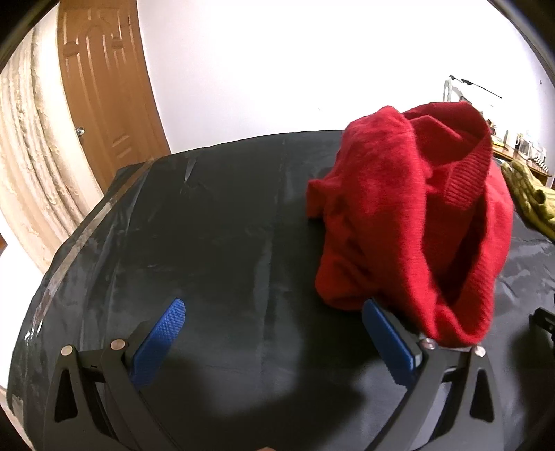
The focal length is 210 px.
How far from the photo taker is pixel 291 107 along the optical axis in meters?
1.29

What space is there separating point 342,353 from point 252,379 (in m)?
0.06

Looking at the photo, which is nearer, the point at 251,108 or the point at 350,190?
the point at 350,190

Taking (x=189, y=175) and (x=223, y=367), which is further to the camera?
(x=189, y=175)

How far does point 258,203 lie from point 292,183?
0.06 meters

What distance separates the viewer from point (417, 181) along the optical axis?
88 millimetres

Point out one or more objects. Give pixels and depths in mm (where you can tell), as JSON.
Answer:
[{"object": "crumpled red sweater", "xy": [409, 215], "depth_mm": 86}, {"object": "cream curtain", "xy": [24, 146]}, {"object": "wooden door", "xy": [104, 90]}, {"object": "black sheet", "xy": [215, 243], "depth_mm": 204}]

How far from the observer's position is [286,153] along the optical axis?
343 millimetres

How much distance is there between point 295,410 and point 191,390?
0.07m

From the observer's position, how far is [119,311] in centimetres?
14.9

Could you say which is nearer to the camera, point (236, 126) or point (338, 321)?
point (338, 321)

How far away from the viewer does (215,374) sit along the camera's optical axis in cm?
11.3

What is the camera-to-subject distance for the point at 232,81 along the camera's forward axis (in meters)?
1.19

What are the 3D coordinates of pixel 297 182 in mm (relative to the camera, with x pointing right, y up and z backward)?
(30, 68, -267)

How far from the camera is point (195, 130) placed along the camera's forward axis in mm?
1456

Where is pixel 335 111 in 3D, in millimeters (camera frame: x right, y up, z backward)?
(430, 869, -1265)

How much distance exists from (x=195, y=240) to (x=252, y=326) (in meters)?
0.11

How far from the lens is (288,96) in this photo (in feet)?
4.06
